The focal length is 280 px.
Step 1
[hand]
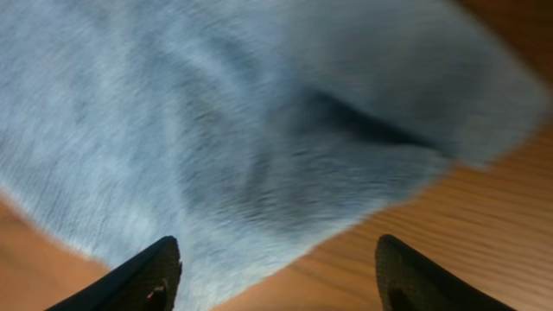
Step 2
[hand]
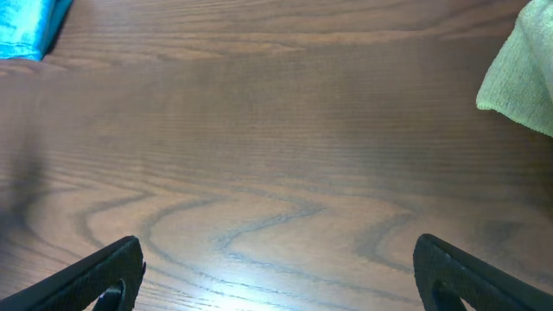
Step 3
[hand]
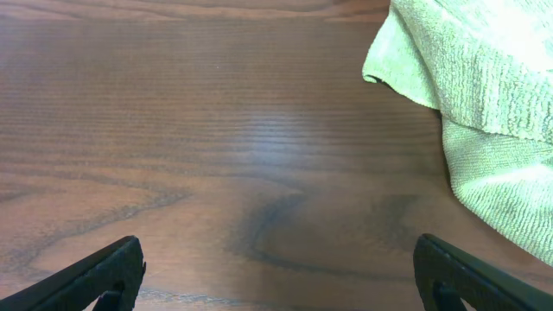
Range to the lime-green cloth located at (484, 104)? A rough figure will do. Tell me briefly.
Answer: It's about 17 cm away.
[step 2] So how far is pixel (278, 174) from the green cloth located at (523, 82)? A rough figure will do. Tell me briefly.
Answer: Just about 23 cm.
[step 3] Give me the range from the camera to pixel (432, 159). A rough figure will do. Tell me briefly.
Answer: I'd estimate 21 cm.
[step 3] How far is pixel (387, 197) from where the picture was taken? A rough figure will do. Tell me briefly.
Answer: It's 19 cm away.
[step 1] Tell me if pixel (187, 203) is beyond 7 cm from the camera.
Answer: yes
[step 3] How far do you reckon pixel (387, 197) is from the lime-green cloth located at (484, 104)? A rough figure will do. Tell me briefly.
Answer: Estimated: 8 cm.
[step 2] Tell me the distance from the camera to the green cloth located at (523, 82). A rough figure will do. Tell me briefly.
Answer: The green cloth located at (523, 82) sits about 24 cm away.
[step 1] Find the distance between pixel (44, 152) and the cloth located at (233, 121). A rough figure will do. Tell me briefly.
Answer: Approximately 12 cm.
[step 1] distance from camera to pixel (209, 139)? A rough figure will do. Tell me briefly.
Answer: I'd say 15 cm.
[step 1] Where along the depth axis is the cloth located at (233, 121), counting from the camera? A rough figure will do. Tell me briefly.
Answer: About 15 cm from the camera.
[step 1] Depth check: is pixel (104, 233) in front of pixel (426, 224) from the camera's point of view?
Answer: no
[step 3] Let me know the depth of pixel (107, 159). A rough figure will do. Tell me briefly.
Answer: 21 cm from the camera.
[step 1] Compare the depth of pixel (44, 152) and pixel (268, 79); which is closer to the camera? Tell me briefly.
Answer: Pixel (268, 79) is nearer.
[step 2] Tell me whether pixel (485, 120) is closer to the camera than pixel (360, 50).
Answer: yes
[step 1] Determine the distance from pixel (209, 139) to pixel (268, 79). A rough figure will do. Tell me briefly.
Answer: Somewhere around 5 cm.
